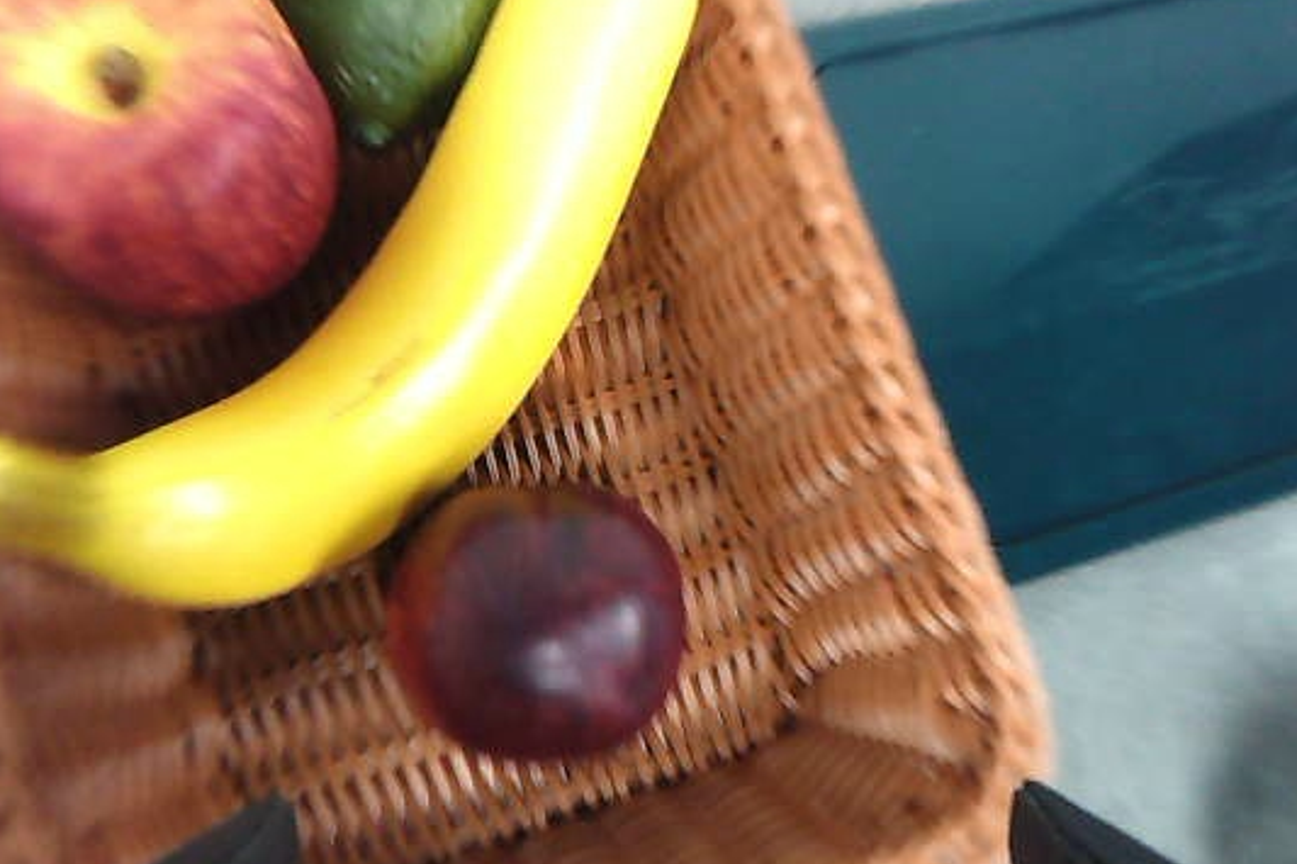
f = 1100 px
From the image, the width of the plum is estimated at 2.3 inches.
The nearer to the camera, of the apple and the green fruit, is the apple.
From the viewpoint of this photo, the wicker basket is 9.3 inches away.
The range from the camera to the plum is 8.0 inches.
